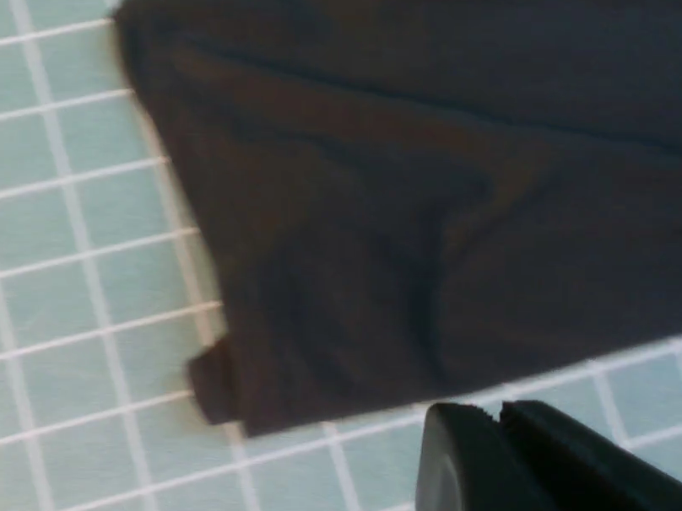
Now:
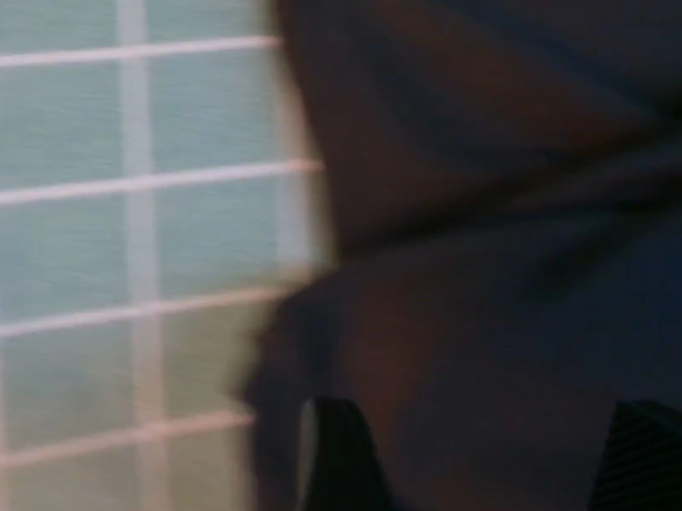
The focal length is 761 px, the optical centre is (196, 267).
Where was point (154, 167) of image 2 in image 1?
[72, 170]
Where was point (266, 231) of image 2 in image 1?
[146, 198]
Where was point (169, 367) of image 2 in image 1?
[98, 285]
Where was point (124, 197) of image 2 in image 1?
[60, 189]
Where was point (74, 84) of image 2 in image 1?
[23, 131]
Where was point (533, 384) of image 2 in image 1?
[317, 263]
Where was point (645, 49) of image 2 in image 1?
[355, 60]
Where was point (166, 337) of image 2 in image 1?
[94, 267]
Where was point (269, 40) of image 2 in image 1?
[131, 91]
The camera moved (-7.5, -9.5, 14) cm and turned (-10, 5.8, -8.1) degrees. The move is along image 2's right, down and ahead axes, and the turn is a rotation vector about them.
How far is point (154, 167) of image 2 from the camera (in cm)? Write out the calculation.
Same point in image 1: (72, 170)
Lens distortion: small
With the camera's turn undone = (72, 170) rotated by (10, -5.8, 8.1) degrees = (10, 4)
Parallax in y = 4 - 167 = -163 px
Pixels from centre = 4 - 267 = -263 px
Depth = (focal length · move down - pixels from centre · move ahead) / parallax = (761 · (-9.5) - (-263) · 14) / (-163) = (-7229.5 - (-3682)) / (-163) = -3547.5 / (-163) = 21.8 cm
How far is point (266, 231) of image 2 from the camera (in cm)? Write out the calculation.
Same point in image 1: (146, 198)
Lens distortion: small
With the camera's turn undone = (146, 198) rotated by (10, -5.8, 8.1) degrees = (85, 47)
Parallax in y = 47 - 231 = -184 px
Pixels from centre = 47 - 267 = -220 px
Depth = (focal length · move down - pixels from centre · move ahead) / parallax = (761 · (-9.5) - (-220) · 14) / (-184) = (-7229.5 - (-3080)) / (-184) = -4149.5 / (-184) = 22.6 cm
